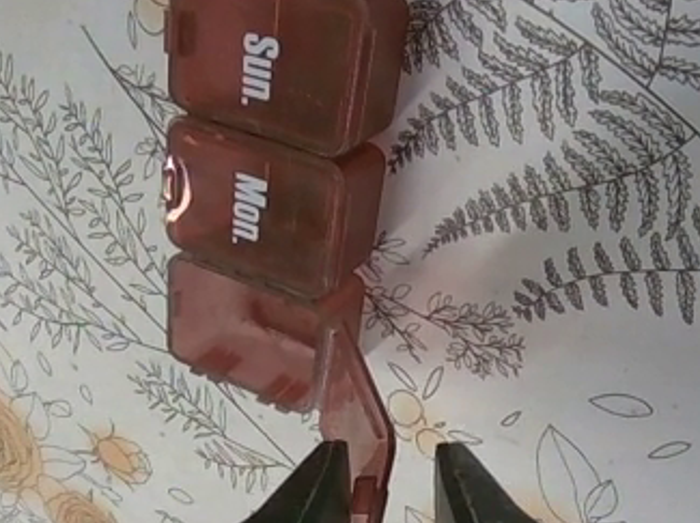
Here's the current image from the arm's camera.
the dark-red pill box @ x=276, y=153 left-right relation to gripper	left
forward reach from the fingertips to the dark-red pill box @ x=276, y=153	4 cm
